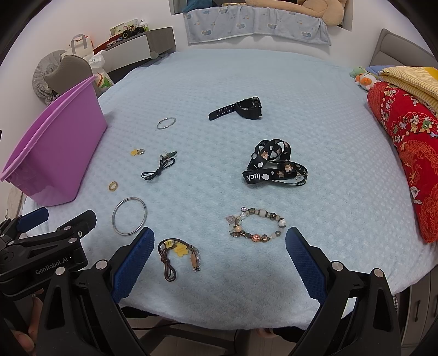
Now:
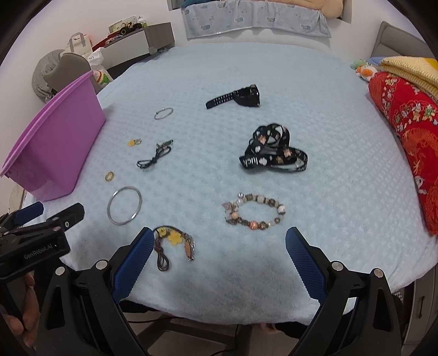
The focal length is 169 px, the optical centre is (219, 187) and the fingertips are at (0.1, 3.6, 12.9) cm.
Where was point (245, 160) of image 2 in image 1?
[248, 176]
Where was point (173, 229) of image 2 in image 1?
[179, 241]
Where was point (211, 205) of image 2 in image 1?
[215, 219]
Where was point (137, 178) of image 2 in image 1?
[141, 189]
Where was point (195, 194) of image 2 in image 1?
[199, 207]
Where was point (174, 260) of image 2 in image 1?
[180, 271]
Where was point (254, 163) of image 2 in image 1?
[257, 178]
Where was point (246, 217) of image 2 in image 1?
[249, 230]
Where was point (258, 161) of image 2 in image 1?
[260, 177]
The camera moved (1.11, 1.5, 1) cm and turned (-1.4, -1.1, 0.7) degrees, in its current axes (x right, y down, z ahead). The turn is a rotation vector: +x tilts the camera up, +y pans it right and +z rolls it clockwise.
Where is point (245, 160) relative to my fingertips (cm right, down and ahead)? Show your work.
In image 1: (248, 176)
Lens distortion: small
With the camera's turn undone = (248, 176) rotated by (1.4, 1.1, -0.7) degrees = (251, 171)
Parallax in y = 171 - 160 = 11 px
Pixels from centre = 171 - 187 = -16 px
Depth = (focal length * move down - pixels from centre * move ahead) / parallax = (169 * 1.5 - (-16) * 1) / 11 = (253.5 - (-16)) / 11 = 269.5 / 11 = 24.5 cm
Right of the camera = (x - centre x) * depth / focal length = (245 - 219) * 24.5 / 169 = 3.8 cm
Down from the camera = (y - centre y) * depth / focal length = (160 - 187) * 24.5 / 169 = -3.9 cm
From the fingertips = (right, down, depth) - fingertips = (3.8, -3.9, 24.5) - (0.1, 3.6, 12.9) = (3.7, -7.5, 11.6) cm
If I closed now, would that point be between the fingertips? no
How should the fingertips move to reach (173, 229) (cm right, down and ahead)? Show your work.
In image 1: (179, 241)
Lens distortion: small
With the camera's turn undone = (179, 241) rotated by (1.4, 1.1, -0.7) degrees = (183, 237)
Parallax in x = 183 - 173 = 10 px
Pixels from centre = 183 - 219 = -36 px
Depth = (focal length * move right - pixels from centre * move ahead) / parallax = (169 * 1.11 - (-36) * 1) / 10 = (187.59 - (-36)) / 10 = 223.59 / 10 = 22.4 cm
Right of the camera ~ -6.5 cm
Down from the camera ~ 5.8 cm
From the fingertips = (right, down, depth) - fingertips = (-6.5, 5.8, 22.4) - (0.1, 3.6, 12.9) = (-6.6, 2.2, 9.5) cm
If I closed now, would that point be between the fingertips? no
